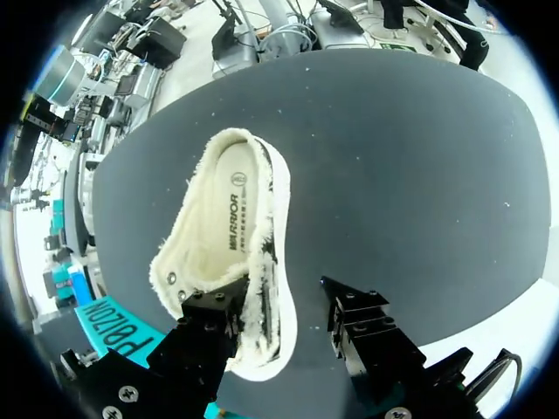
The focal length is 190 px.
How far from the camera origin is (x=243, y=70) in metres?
0.182

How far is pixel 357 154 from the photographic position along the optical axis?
155mm

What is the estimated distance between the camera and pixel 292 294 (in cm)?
17.8

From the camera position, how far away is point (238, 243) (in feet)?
0.508

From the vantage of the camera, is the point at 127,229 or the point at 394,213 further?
the point at 127,229

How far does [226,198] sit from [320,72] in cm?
16.9

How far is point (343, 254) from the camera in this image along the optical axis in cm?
16.3

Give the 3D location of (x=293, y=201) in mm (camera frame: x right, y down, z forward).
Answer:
(9, -12, 173)

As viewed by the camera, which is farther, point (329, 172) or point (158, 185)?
point (158, 185)

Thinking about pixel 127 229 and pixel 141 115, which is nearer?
pixel 127 229

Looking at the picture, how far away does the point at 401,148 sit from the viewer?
0.143 m

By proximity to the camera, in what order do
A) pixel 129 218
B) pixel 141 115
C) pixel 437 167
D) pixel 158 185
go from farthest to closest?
pixel 141 115, pixel 129 218, pixel 158 185, pixel 437 167

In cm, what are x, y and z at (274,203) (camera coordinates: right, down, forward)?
(-0.6, -0.7, 11.8)

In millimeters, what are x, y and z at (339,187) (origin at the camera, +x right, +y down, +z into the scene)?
(50, -25, 161)

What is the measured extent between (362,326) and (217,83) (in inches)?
11.37

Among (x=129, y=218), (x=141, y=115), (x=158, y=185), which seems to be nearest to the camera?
(x=158, y=185)

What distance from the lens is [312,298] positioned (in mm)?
173

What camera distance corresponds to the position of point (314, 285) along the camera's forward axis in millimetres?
172

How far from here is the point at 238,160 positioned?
0.148 metres

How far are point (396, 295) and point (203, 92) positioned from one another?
0.341 m

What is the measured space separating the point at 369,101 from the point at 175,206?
0.260 m

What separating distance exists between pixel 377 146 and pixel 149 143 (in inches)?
12.91

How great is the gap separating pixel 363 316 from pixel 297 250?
10.6 cm
